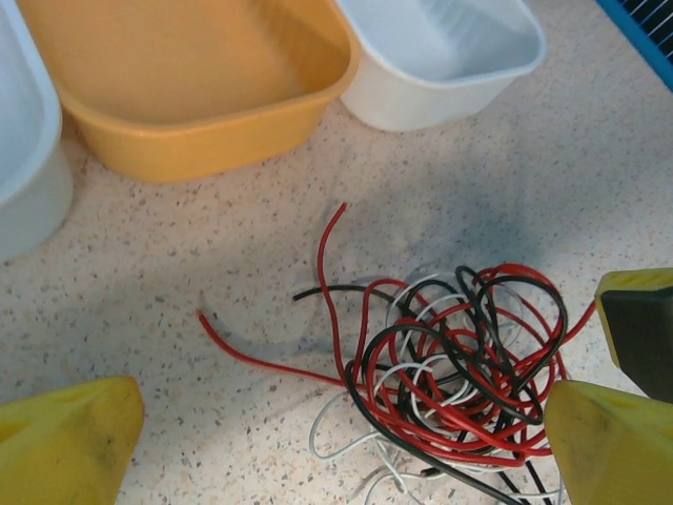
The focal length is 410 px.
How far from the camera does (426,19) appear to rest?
0.370 metres

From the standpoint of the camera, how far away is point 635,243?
339mm

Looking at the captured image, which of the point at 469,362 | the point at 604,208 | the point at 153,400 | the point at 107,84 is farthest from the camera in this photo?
the point at 604,208

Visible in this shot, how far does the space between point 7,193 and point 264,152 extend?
0.129m

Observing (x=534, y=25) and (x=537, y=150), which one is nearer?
(x=534, y=25)

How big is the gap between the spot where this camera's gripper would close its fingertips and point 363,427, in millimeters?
137

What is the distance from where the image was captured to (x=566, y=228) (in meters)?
0.321

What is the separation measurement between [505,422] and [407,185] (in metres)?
0.161

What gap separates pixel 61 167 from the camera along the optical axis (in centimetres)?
17.6

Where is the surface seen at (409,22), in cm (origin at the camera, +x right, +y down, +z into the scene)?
(6.5, -20.4, 36.2)

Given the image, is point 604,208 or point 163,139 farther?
point 604,208

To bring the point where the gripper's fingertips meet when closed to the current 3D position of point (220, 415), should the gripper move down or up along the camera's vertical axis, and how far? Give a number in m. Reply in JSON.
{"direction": "down", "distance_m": 0.045}

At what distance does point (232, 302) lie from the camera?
221mm

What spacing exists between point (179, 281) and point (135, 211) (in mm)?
47

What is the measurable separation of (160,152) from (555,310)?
0.884ft

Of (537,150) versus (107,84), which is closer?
(107,84)

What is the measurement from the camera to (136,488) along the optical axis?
177 millimetres

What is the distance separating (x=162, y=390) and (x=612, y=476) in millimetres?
182

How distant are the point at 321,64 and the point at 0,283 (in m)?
0.214

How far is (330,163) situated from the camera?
27.8 centimetres

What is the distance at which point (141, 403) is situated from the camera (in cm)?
9.5

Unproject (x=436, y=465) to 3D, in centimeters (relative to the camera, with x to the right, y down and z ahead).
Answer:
(4.6, 9.7, 18.5)

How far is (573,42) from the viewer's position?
1.445 ft

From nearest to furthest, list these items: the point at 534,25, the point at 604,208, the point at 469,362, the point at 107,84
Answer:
the point at 469,362 → the point at 107,84 → the point at 534,25 → the point at 604,208

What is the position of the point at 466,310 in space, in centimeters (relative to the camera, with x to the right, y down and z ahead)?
(8.0, 3.6, 25.1)

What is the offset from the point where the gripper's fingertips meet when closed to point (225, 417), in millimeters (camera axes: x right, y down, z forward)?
(-55, 46, 105)

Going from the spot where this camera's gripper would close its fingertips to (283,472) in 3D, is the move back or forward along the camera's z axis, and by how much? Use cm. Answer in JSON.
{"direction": "forward", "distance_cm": 10.3}
